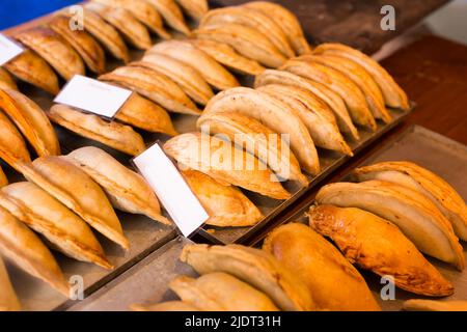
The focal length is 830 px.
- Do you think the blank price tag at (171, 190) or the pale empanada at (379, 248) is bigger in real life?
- The pale empanada
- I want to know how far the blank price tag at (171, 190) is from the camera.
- About 79.2cm
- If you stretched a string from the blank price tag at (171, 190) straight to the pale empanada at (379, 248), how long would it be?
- About 20.3cm
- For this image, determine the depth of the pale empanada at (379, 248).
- About 73.2cm
